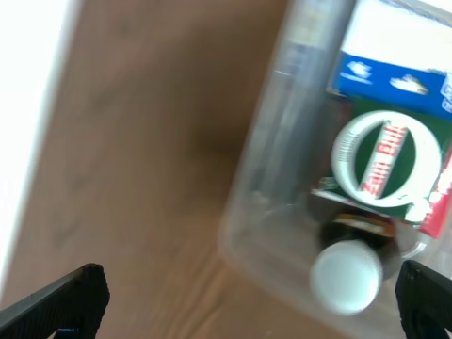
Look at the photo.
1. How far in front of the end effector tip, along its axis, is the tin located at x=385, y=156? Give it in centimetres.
10.6 centimetres
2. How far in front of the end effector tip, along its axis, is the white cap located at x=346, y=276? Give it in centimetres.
4.3 centimetres
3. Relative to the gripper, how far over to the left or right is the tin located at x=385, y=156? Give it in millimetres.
right: 90 millimetres
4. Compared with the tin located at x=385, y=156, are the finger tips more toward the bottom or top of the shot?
bottom
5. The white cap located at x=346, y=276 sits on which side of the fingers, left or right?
right
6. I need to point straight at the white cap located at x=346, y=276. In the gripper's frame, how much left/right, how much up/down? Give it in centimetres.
right: 5.1 centimetres; down: 4.2 centimetres
